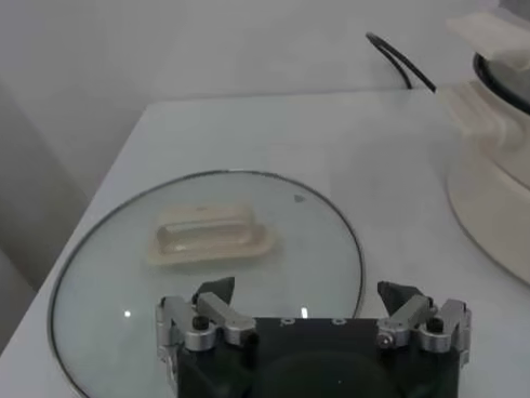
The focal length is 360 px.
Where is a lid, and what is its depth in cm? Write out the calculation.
Location: (300, 281)
Endpoints: (50, 341), (341, 213)
Apparent size = √((341 − 50)² + (341 − 213)²) = 318 px
Actual size ≈ 28.0 cm
Depth = focal length × actual size ÷ apparent size = 360 × 28.0 ÷ 318 = 31.7 cm
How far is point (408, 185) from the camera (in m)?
0.419
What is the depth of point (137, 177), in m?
0.444
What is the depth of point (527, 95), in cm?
25.2
